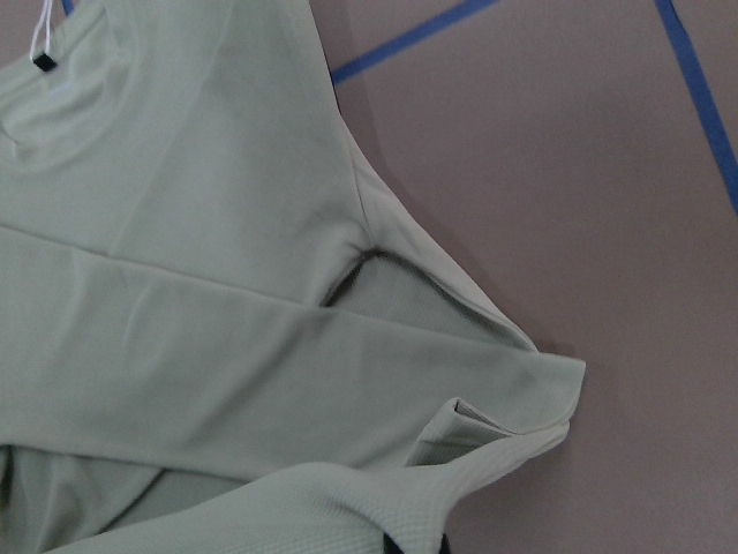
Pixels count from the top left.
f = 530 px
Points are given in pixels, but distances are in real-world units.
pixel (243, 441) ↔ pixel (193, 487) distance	62 mm
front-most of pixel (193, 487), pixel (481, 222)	pixel (481, 222)
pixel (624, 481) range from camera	327 mm
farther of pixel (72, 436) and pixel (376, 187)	pixel (72, 436)
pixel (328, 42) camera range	374 mm
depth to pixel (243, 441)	406 mm
